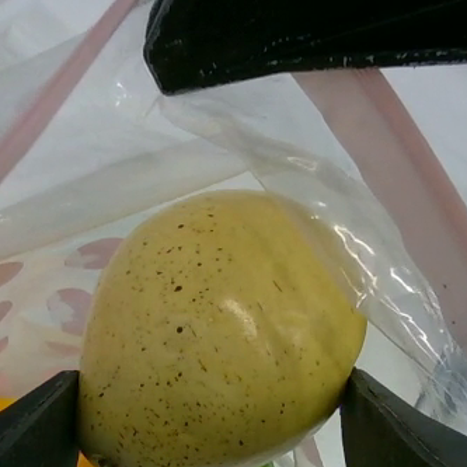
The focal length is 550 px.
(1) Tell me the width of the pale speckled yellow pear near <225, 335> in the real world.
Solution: about 68mm
